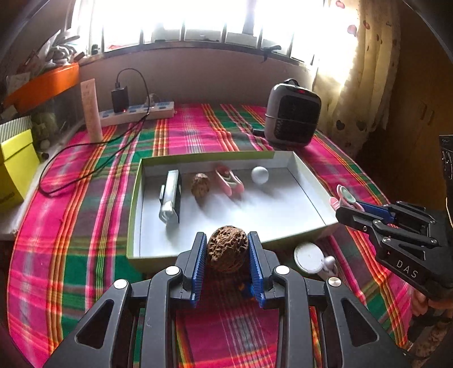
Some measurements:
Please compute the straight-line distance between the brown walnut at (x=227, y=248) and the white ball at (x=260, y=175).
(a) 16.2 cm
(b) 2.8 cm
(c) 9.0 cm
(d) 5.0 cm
(a) 16.2 cm
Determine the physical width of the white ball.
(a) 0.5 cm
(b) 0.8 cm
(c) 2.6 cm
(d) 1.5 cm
(c) 2.6 cm
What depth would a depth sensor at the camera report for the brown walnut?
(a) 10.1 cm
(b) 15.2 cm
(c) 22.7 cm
(a) 10.1 cm
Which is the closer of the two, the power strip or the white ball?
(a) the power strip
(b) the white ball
(b) the white ball
